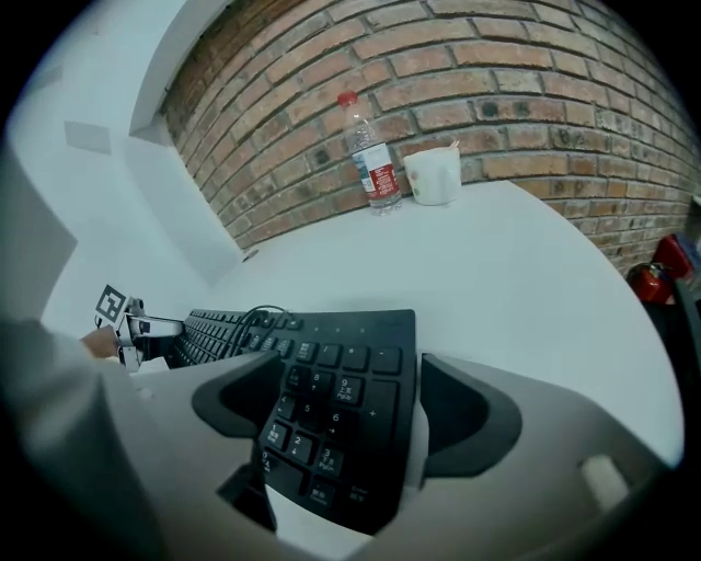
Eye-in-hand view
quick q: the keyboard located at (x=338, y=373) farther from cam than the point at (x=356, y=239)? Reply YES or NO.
NO
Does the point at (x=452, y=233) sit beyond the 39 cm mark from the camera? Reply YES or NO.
NO
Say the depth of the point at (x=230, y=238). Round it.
about 59 cm
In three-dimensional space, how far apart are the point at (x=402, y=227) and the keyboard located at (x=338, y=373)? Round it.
about 22 cm
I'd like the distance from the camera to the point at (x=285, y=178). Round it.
about 38 cm
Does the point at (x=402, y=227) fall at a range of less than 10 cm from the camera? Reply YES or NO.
NO
